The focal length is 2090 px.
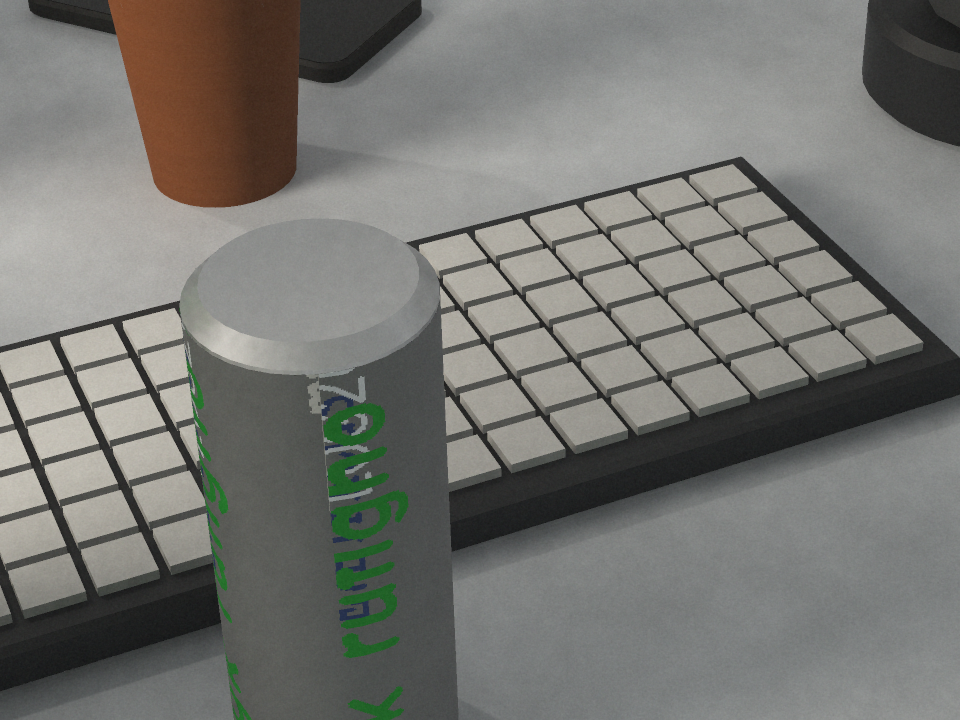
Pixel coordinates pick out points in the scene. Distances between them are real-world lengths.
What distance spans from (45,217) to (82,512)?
18.0cm

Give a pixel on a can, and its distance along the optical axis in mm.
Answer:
(325, 471), 419 mm

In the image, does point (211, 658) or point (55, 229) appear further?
point (55, 229)

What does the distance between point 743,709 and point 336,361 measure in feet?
0.53

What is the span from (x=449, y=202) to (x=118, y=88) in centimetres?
15.0

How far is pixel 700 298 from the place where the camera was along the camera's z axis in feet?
2.03

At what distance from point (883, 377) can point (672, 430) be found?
0.07 meters

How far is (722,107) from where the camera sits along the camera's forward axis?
0.75m

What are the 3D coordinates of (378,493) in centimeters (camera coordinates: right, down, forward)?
(-2.1, 2.7, 42.6)

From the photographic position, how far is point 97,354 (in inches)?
23.79

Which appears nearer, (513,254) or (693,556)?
(693,556)

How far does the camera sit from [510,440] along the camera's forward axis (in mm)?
567

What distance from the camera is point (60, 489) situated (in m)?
0.56

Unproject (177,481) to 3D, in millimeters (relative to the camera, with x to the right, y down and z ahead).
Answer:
(-81, 32, 556)

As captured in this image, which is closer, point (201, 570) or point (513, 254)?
point (201, 570)

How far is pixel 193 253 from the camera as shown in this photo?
678mm

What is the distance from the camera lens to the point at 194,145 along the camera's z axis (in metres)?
0.68

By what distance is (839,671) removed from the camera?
517 millimetres
